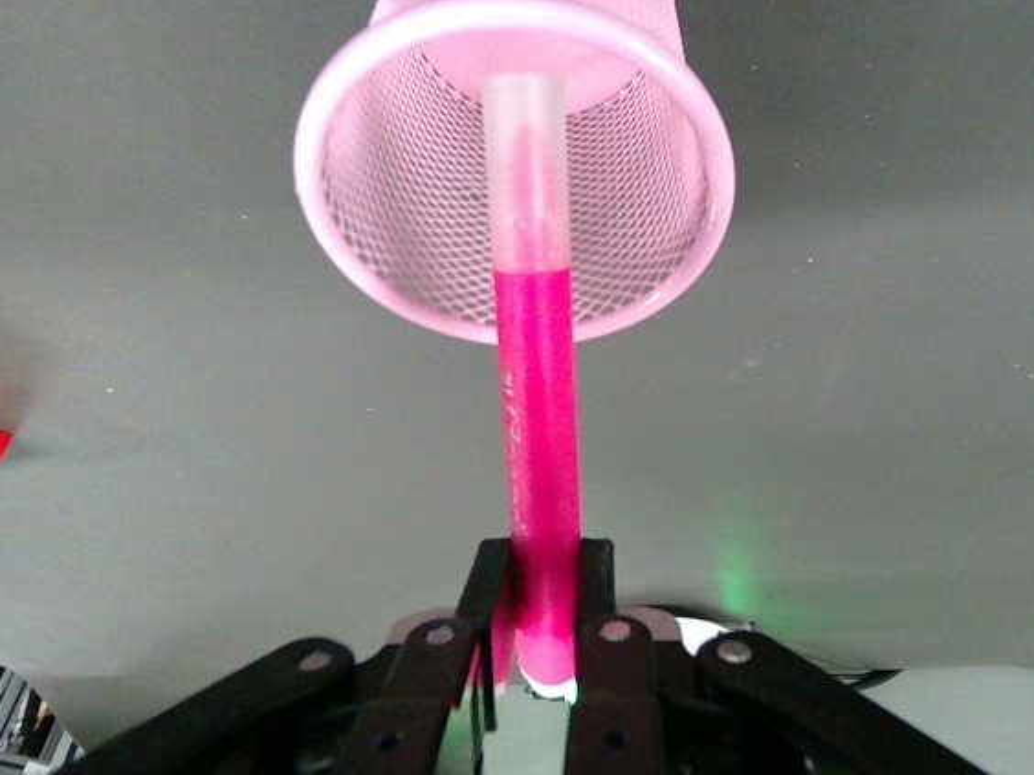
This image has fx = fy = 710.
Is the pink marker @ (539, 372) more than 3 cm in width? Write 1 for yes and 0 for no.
0
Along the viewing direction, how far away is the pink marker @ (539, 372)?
Depth: 13.5 cm.
